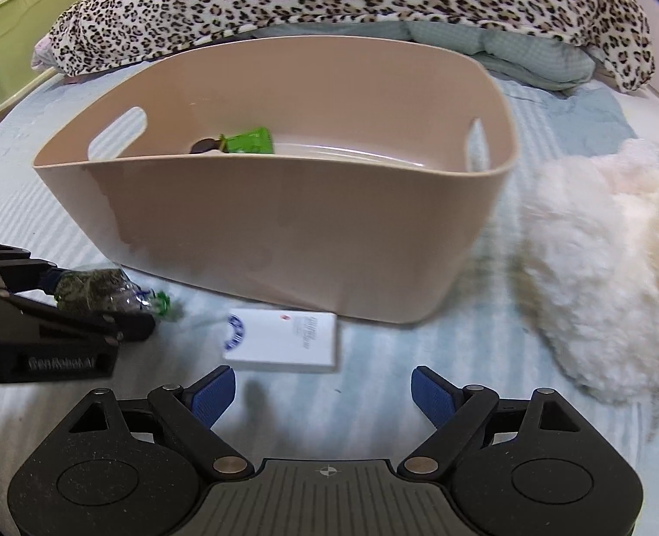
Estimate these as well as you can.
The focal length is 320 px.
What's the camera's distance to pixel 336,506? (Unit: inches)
Looks like 1.7 in.
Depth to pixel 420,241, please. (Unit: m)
About 0.119 m.
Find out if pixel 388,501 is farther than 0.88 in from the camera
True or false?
True.
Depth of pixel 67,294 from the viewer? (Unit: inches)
It's about 6.1 in away.
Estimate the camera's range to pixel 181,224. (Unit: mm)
Maybe 141 mm.
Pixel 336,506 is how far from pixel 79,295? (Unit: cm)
The distance is about 19.2 cm.
